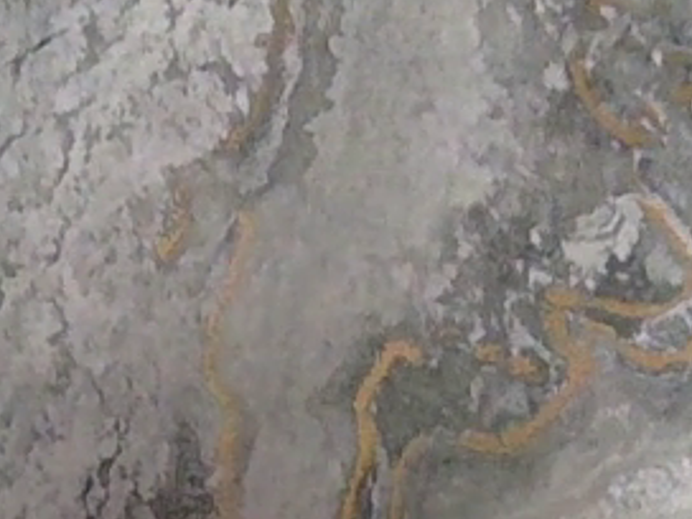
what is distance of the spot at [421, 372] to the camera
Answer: Maybe 11.0cm.
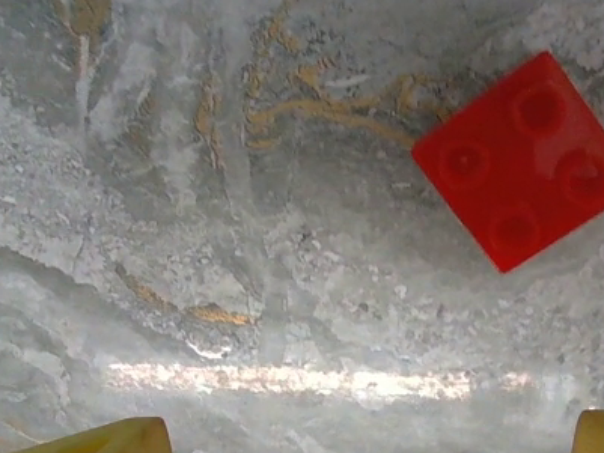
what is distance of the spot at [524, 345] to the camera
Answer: Maybe 13.7cm.
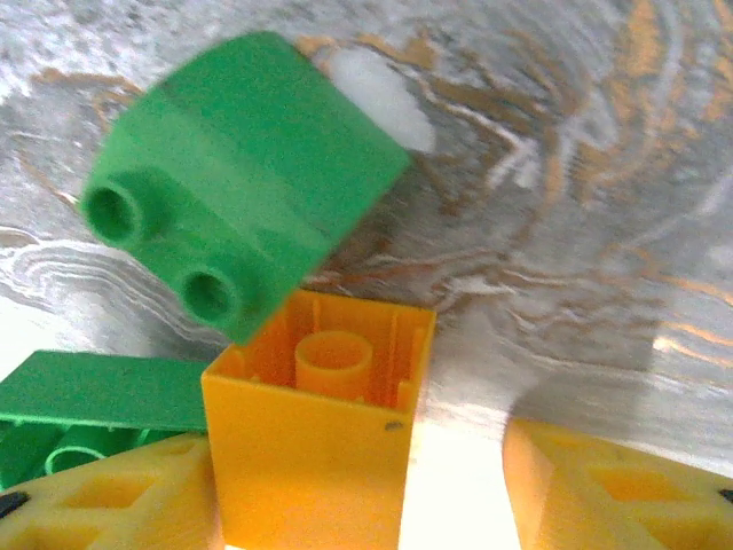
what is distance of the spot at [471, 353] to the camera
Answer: Maybe 8.9cm.
